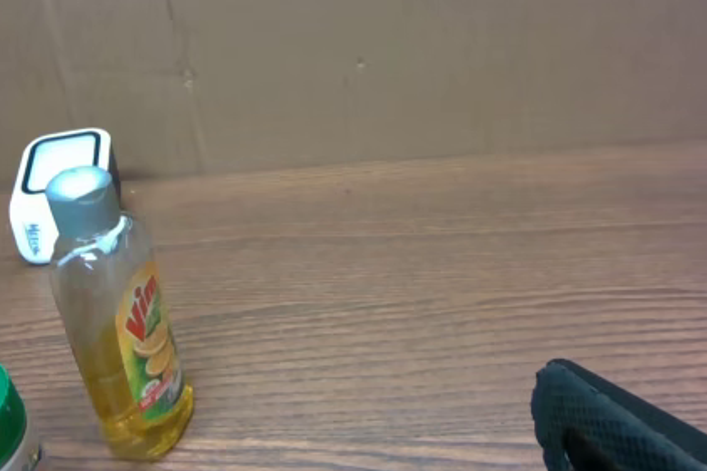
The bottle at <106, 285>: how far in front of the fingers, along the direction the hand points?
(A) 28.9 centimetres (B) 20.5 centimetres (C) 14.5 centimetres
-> C
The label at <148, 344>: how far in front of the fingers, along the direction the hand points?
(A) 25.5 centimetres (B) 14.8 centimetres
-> B
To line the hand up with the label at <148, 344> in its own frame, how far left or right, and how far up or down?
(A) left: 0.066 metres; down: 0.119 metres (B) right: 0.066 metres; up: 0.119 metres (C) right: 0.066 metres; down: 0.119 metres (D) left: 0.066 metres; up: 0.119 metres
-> A
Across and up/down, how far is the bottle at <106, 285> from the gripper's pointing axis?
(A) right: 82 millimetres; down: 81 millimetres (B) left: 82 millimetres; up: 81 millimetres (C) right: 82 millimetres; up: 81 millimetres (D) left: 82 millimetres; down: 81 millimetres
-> D
